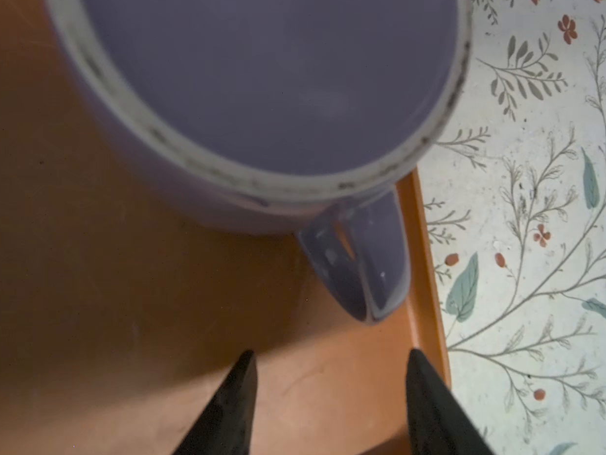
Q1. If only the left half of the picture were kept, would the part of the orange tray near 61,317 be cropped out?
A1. no

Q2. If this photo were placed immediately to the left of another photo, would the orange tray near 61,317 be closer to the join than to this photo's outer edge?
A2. no

